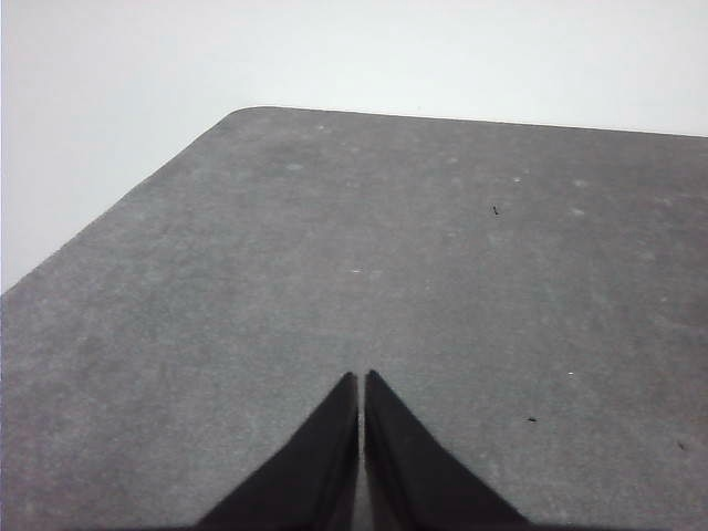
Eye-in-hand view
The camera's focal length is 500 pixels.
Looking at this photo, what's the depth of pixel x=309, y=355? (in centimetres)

29.5 centimetres

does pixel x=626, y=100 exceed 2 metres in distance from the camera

no

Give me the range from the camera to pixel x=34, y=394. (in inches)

10.4 inches

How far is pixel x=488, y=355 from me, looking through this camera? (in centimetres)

30.1 centimetres

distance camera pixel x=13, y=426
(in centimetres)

24.6 centimetres

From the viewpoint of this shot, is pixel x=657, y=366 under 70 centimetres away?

yes

